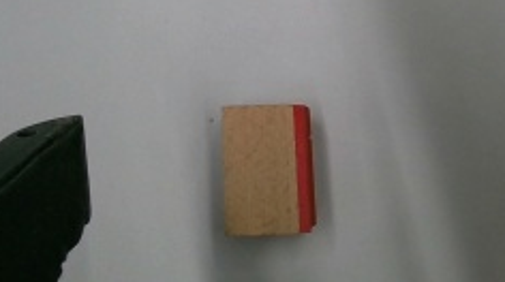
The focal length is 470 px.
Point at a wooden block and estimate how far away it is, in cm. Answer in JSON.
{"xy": [268, 176], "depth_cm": 12.8}
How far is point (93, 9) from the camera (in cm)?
15.4
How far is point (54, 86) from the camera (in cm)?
14.8
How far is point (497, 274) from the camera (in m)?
0.134
